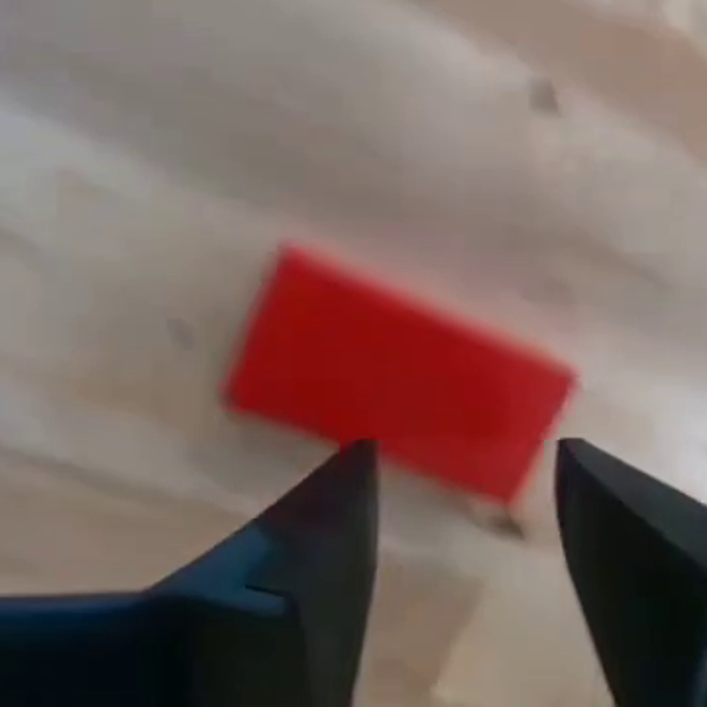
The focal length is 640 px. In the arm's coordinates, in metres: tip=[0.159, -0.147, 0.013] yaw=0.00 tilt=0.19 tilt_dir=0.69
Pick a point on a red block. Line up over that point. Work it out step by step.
Red block: at (360, 366)
Spot straight below the gripper: (446, 409)
Offset right in the picture ≈ -0.018 m
Offset up in the picture ≈ 0.010 m
Picture right, in the arm's axes = (cos(yaw), sin(yaw)) = (cos(0.00), sin(0.00)) = (1.000, 0.000)
Picture up, in the arm's axes = (-sin(yaw), cos(yaw)) = (0.000, 1.000)
Move = offset right × picture right + offset up × picture up = -0.018 × (1.000, 0.000) + 0.010 × (0.000, 1.000) = (-0.018, 0.010) m
Target = tip + move = (0.159, -0.147) + (-0.018, 0.010) = (0.141, -0.137) m
Length of the move = √((-0.018)² + 0.010²) = 0.021 m
Already lined up (within 0.02 m)? 0.021 ≥ 0.02, so no
